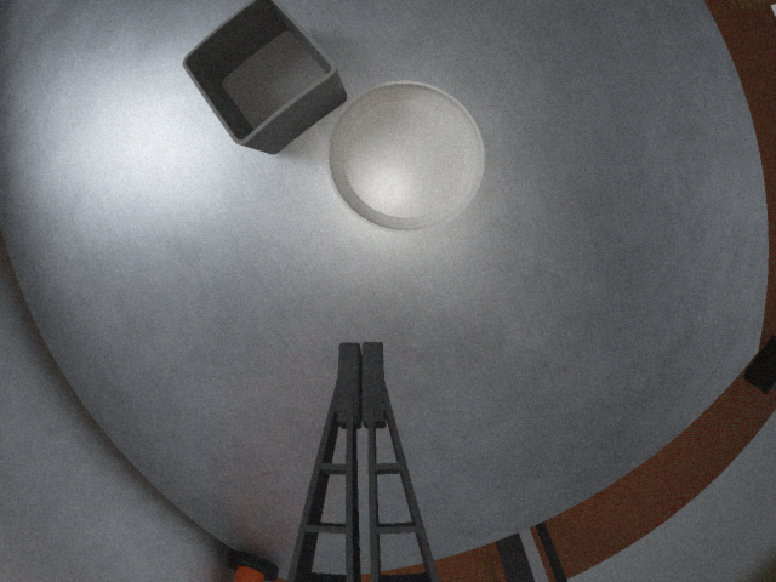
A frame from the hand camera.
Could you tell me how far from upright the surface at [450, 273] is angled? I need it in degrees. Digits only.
90
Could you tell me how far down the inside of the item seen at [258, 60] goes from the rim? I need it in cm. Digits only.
5
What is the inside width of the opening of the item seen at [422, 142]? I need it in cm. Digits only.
9
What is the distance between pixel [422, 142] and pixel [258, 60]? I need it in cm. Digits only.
12
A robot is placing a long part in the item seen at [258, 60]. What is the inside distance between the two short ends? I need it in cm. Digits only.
7
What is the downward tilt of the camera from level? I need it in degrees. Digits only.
73
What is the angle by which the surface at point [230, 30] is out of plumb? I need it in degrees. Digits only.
0
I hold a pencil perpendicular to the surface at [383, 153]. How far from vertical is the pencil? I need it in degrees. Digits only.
0
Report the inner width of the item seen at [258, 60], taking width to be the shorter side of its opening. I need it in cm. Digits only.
6
